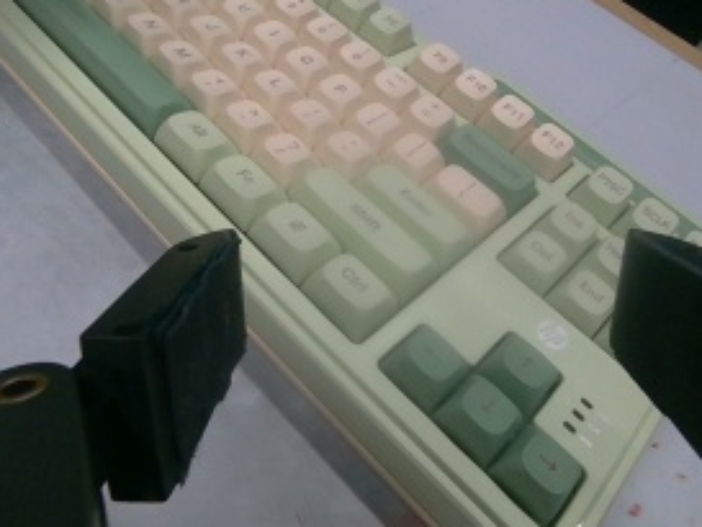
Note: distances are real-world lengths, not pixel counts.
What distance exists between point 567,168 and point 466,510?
13.5cm

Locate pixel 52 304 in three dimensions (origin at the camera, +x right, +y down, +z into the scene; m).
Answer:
(-0.083, 0.011, 0.161)

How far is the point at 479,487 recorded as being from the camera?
13.3 cm

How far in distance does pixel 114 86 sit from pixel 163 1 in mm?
50

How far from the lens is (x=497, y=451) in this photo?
13.7cm

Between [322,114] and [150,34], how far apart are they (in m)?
0.068

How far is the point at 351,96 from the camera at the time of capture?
202 mm

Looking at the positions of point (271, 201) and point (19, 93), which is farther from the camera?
point (19, 93)

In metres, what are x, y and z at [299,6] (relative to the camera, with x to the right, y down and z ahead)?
(-0.021, -0.105, 0.226)

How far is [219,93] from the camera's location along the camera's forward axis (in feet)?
0.614

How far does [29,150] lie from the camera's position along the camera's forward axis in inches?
7.59

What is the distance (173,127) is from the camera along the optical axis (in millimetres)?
175

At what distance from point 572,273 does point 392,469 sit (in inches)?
3.33

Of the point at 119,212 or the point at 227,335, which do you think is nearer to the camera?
the point at 227,335

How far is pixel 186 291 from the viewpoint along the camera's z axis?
0.262ft

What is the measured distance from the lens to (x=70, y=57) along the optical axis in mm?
197

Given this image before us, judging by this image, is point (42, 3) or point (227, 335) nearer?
point (227, 335)

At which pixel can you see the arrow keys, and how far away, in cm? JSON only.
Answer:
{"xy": [492, 404], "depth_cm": 14.0}
